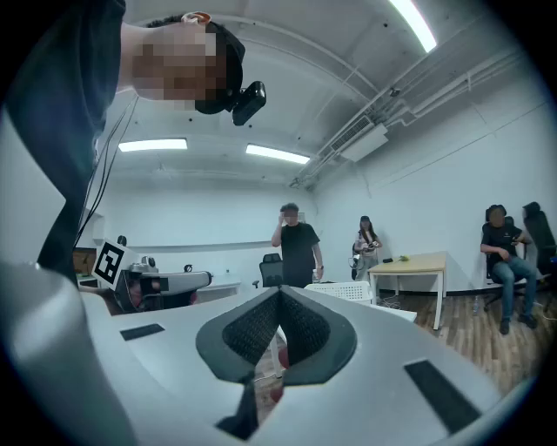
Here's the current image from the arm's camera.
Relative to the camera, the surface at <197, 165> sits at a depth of 103.9in.
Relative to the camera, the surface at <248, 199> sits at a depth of 130.0in.
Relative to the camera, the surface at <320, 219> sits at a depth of 155.3in.
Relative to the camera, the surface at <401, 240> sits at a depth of 74.4in.
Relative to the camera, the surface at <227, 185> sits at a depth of 124.6in.
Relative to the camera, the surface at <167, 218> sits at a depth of 97.3in.
